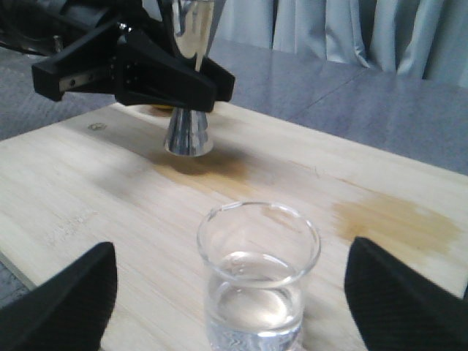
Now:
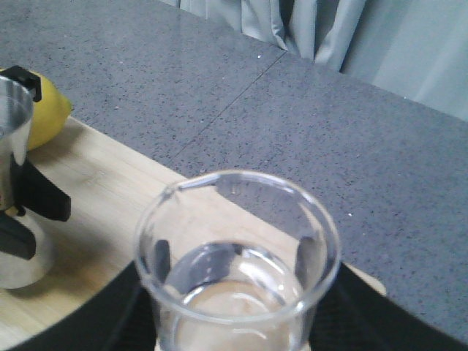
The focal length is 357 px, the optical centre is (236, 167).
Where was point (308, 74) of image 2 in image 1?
[391, 81]
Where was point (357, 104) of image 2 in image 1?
[444, 97]
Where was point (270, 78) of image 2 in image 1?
[356, 84]
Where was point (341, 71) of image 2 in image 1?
[422, 80]
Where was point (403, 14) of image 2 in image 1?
out of view
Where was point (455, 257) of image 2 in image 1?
out of view
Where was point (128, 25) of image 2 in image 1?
[232, 59]
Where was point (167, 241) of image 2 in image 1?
moved
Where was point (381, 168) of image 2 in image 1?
out of view
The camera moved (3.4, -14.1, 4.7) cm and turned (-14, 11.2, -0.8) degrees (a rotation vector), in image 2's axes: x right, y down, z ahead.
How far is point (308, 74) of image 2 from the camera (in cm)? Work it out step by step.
Match in image 1: (391, 81)
Lens distortion: small
Corrected for the turn = (391, 81) rotated by (14, -11.2, 0.8) degrees = (325, -8)
Disparity in y = -8 − 74 = -82 px
Pixels from centre = -8 − 167 = -175 px
Depth = (focal length × move down − pixels from centre × move ahead) ÷ disparity = (357 × (-14.1) − (-175) × 4.7) ÷ (-82) = (-5033.7 − (-822.5)) ÷ (-82) = -4211.2 ÷ (-82) = 51.4 cm
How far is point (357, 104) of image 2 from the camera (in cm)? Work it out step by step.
Match in image 1: (444, 97)
Lens distortion: small
Corrected for the turn = (444, 97) rotated by (14, -11.2, 0.8) degrees = (372, 13)
Disparity in y = 13 − 104 = -91 px
Pixels from centre = 13 − 167 = -154 px
Depth = (focal length × move down − pixels from centre × move ahead) ÷ disparity = (357 × (-14.1) − (-154) × 4.7) ÷ (-91) = (-5033.7 − (-723.8)) ÷ (-91) = -4309.9 ÷ (-91) = 47.4 cm
